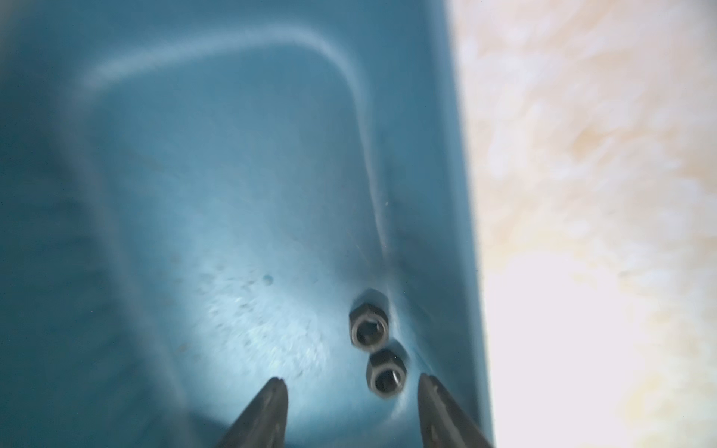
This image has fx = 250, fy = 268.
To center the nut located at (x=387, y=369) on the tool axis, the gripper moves 1.8 centimetres to the right and 3.9 centimetres down.
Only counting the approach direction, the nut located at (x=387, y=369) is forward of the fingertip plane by 3.5 centimetres.
